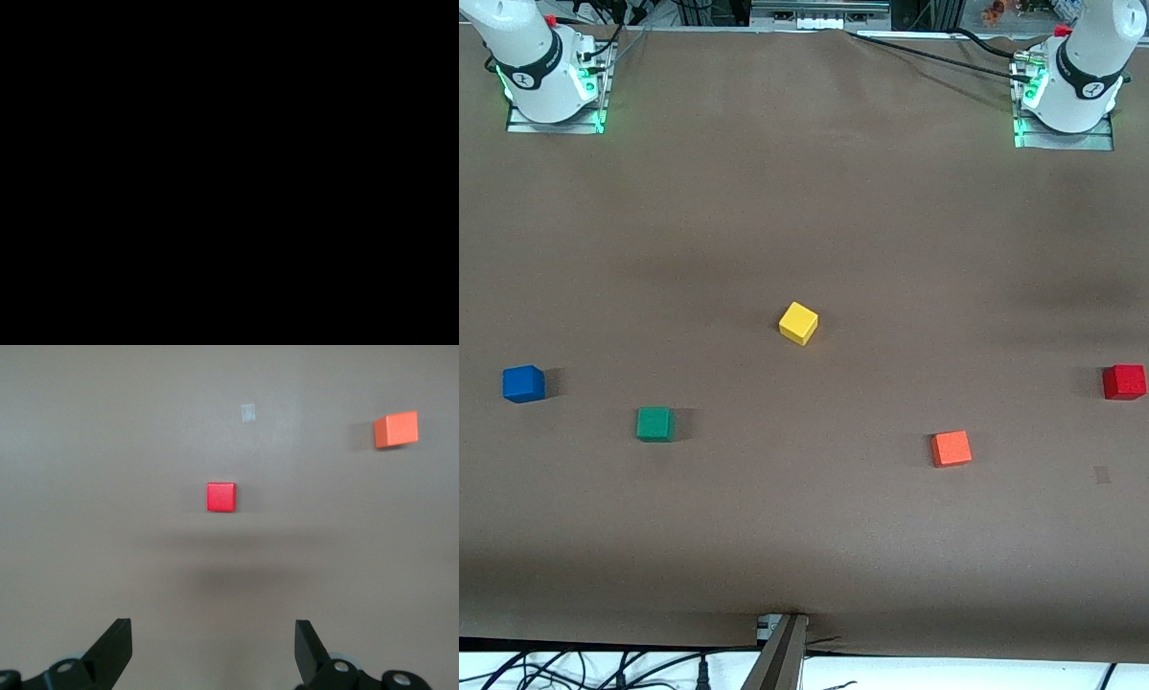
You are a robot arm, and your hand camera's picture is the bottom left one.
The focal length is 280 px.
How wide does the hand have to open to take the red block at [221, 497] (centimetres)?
5.2
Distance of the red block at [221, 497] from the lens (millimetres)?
496
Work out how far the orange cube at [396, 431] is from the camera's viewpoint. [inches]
18.2
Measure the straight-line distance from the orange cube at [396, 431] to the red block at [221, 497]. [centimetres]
31.7
